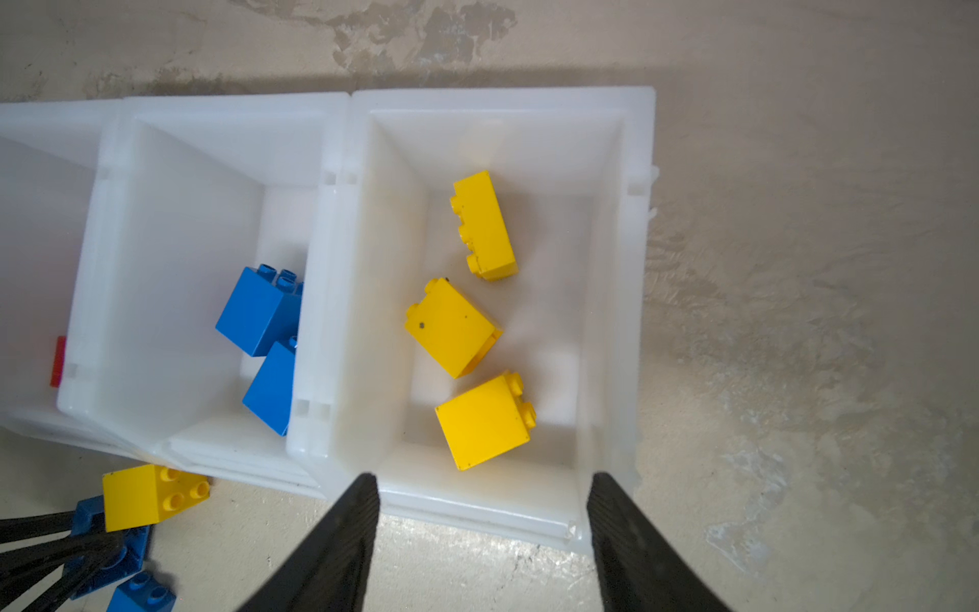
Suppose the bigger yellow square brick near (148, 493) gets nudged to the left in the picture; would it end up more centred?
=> no
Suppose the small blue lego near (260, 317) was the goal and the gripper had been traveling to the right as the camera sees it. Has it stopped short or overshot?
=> overshot
